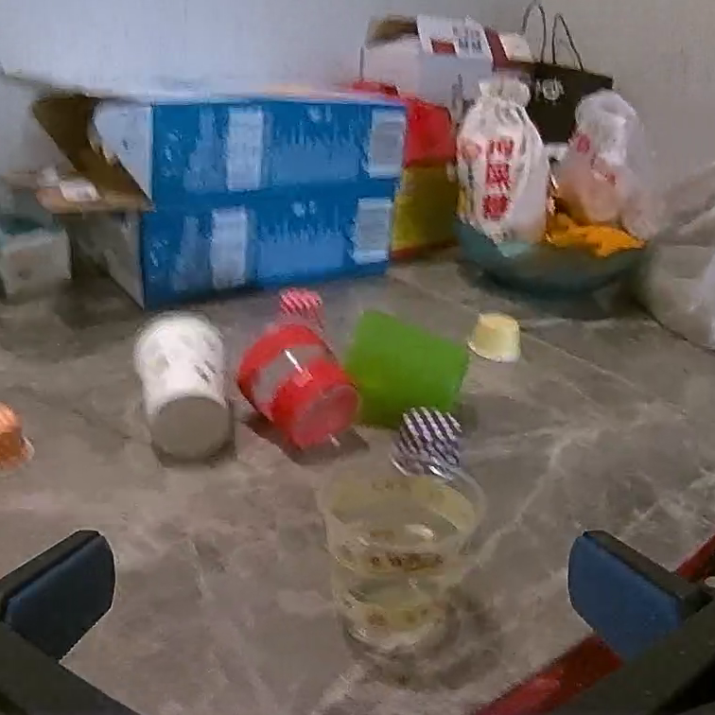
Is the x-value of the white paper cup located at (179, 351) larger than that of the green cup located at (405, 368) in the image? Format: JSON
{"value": "no"}
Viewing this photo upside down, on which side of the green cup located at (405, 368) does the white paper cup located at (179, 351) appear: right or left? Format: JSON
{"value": "right"}
